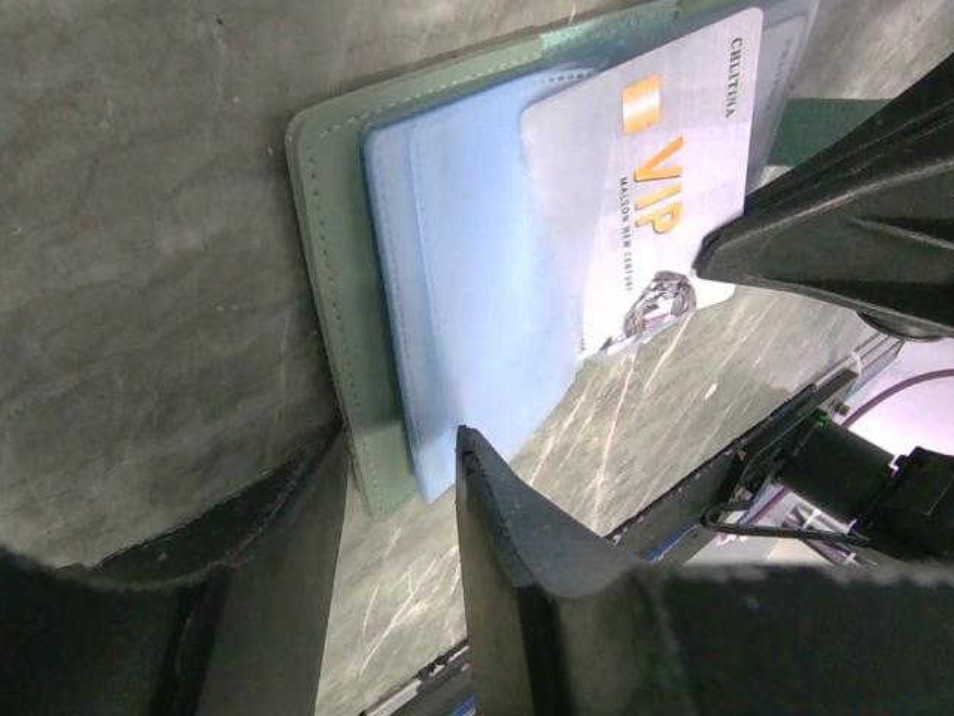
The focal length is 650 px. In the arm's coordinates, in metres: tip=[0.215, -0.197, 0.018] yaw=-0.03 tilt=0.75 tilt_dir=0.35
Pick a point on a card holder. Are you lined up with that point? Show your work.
Card holder: at (480, 309)
Where the gripper would land, going straight down: (388, 429)
Gap right in the image ~ 0.020 m
Gap up in the image ~ 0.029 m
Image right, in the arm's axes = (cos(yaw), sin(yaw)) = (cos(-0.03), sin(-0.03)) = (1.000, -0.030)
Image up, in the arm's axes = (-sin(yaw), cos(yaw)) = (0.030, 1.000)
Move = gap right * image right + gap up * image up = 0.020 * (1.000, -0.030) + 0.029 * (0.030, 1.000) = (0.021, 0.028) m
New position = tip + move = (0.215, -0.197) + (0.021, 0.028) = (0.236, -0.169) m
Length of the move = sqrt(0.021**2 + 0.028**2) = 0.035 m
Lined up (within 0.02 m)? 0.035 >= 0.02, so no
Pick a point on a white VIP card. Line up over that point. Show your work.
White VIP card: at (638, 137)
Where the gripper would land, going straight down: (388, 429)
Gap right in the image ~ 0.064 m
Gap up in the image ~ 0.058 m
Image right, in the arm's axes = (cos(yaw), sin(yaw)) = (cos(-0.03), sin(-0.03)) = (1.000, -0.030)
Image up, in the arm's axes = (-sin(yaw), cos(yaw)) = (0.030, 1.000)
Move = gap right * image right + gap up * image up = 0.064 * (1.000, -0.030) + 0.058 * (0.030, 1.000) = (0.066, 0.056) m
New position = tip + move = (0.215, -0.197) + (0.066, 0.056) = (0.281, -0.141) m
Length of the move = sqrt(0.066**2 + 0.056**2) = 0.087 m
Lined up already (within 0.02 m)? 0.087 >= 0.02, so no
